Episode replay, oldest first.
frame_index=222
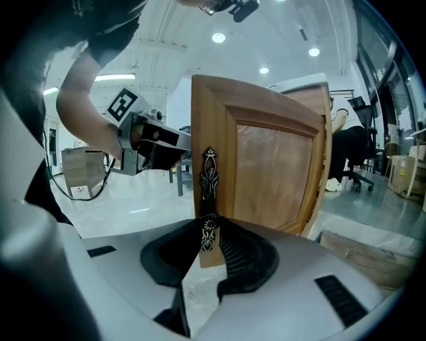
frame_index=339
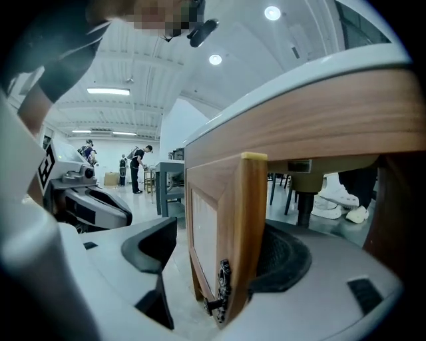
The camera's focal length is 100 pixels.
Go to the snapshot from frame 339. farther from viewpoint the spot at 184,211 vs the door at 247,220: The spot at 184,211.
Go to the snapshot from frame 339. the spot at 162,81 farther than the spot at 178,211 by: 74.2 cm.
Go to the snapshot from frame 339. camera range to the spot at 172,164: 90.1 cm.
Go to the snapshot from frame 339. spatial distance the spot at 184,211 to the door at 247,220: 123.1 cm.
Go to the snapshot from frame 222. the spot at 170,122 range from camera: 296.4 cm.
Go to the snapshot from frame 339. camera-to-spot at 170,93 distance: 217.9 cm.
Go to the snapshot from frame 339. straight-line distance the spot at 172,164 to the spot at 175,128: 277.1 cm.
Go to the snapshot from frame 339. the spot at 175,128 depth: 318.1 cm.
